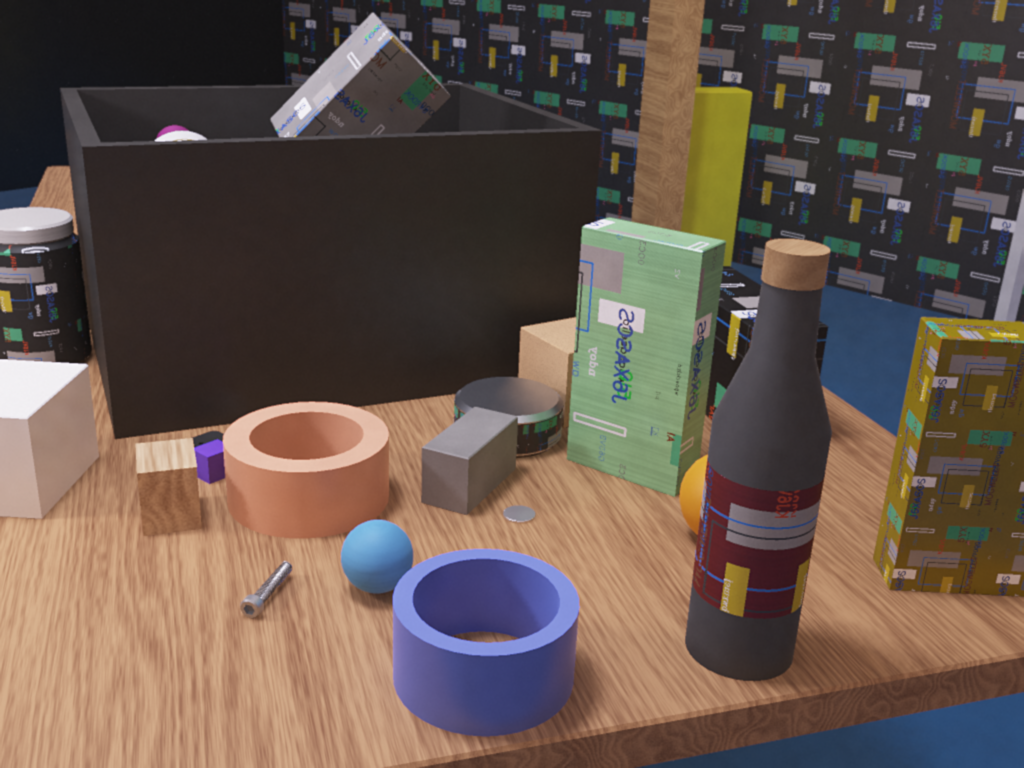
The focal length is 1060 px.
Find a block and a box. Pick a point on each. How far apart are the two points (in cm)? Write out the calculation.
Block: pixel (168, 486), depth ≈ 67.3 cm
Box: pixel (643, 351), depth ≈ 73.7 cm
Difference in the image plane ≈ 32.0 cm
Depth difference = 73.7 − 67.3 = 6.4 cm
Distance = √(difference in the image plane² + depth difference²) = √(32.0² + 6.4²) = 32.6 cm
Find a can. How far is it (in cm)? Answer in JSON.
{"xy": [521, 403], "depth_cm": 81.3}
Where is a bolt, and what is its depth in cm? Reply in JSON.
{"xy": [264, 591], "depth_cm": 61.3}
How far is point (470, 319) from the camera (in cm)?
89.3
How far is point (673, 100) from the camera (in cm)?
266.1
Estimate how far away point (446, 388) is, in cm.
90.8
